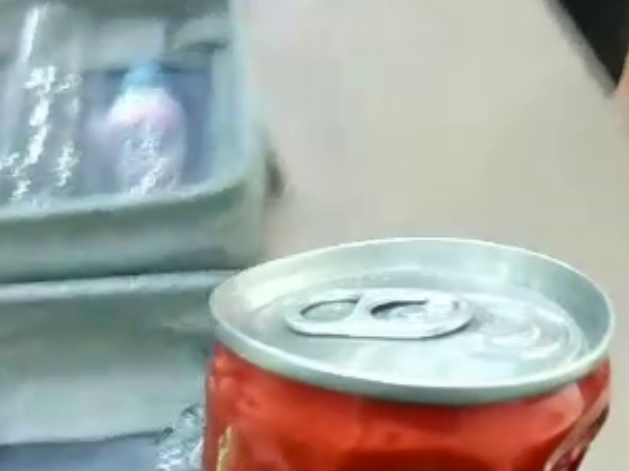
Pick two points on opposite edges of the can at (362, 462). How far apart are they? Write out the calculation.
Physical size ~ 5.6 cm
Edges: (207, 457), (574, 469)
Size in the image = sqrt((574 - 207)**2 + (469 - 457)**2) = 367 px
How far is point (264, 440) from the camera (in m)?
0.10
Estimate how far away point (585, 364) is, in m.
0.11
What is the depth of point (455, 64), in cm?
68.2
